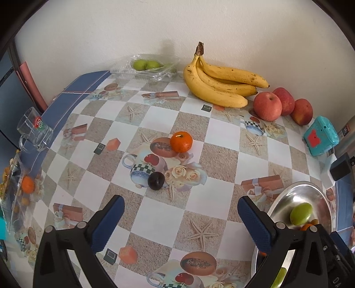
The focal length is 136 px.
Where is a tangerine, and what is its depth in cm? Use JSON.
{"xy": [181, 142], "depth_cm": 21.0}
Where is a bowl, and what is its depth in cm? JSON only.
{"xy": [286, 199], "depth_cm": 17.0}
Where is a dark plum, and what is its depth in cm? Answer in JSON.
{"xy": [156, 180], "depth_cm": 18.6}
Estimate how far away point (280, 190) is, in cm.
19.3
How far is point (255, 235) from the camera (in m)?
0.07
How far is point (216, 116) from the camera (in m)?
0.27
